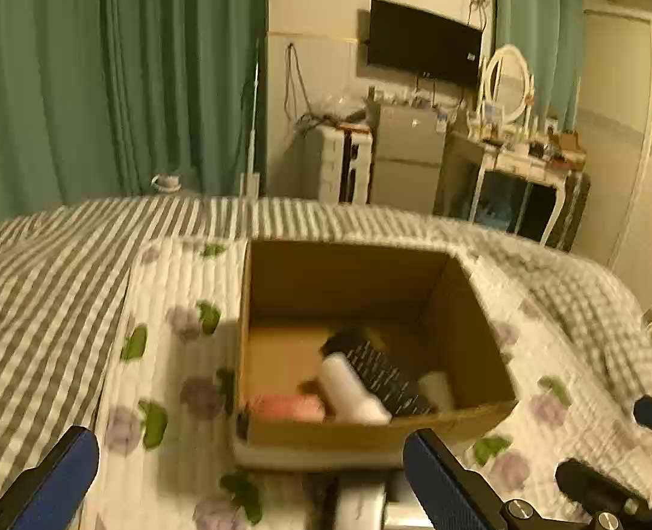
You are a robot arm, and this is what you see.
Can you see the dressing table? (yes/no) Yes.
How much extra depth does the spot at pixel 277,43 have over the white floral quilt at 174,515, in centimeters? Answer 'absent' if you can't see it. Around 164.6 cm.
